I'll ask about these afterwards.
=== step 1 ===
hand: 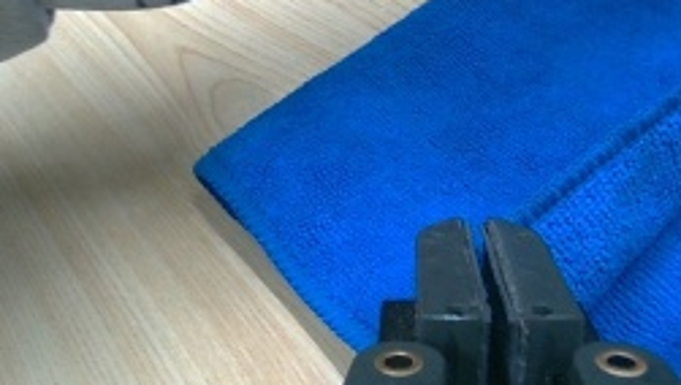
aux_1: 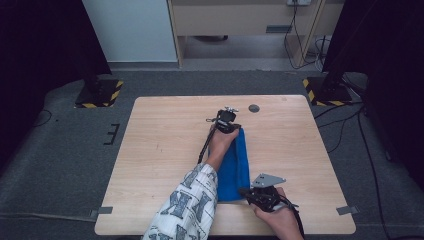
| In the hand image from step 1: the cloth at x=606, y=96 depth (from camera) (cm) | 17.4 |
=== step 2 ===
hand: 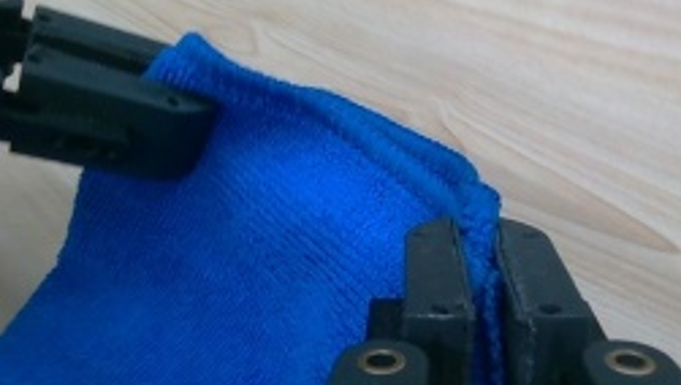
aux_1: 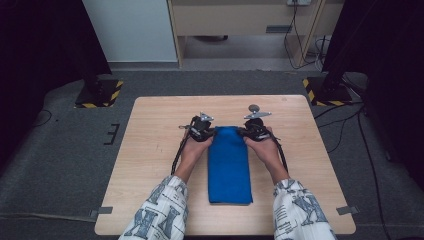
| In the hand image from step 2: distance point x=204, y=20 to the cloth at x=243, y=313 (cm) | 16.6 |
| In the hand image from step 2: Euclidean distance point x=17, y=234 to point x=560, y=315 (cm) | 19.7 |
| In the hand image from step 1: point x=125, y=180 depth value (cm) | 21.1 |
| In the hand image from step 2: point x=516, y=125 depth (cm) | 19.3 |
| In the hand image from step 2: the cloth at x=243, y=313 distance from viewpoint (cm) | 13.7 |
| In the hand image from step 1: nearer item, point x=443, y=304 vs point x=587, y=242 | point x=443, y=304 |
